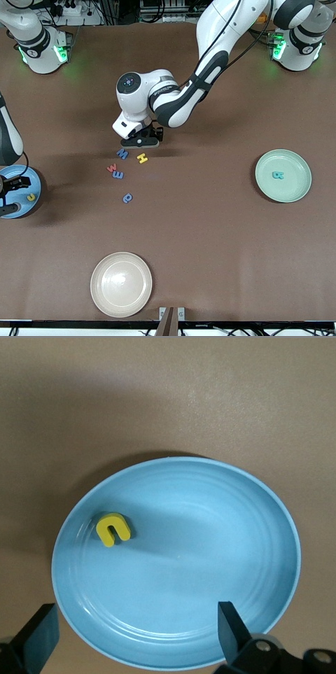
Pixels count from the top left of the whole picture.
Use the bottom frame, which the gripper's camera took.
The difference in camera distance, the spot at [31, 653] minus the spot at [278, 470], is -102 mm.
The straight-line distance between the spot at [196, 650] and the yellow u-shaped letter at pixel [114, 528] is 140 mm.
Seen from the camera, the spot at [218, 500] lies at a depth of 216 mm.
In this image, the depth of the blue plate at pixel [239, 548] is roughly 233 mm.
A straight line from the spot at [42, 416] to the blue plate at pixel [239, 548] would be 185 mm long.
